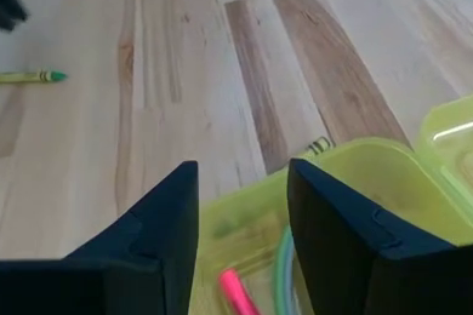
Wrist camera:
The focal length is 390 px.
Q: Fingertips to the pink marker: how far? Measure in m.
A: 0.109 meters
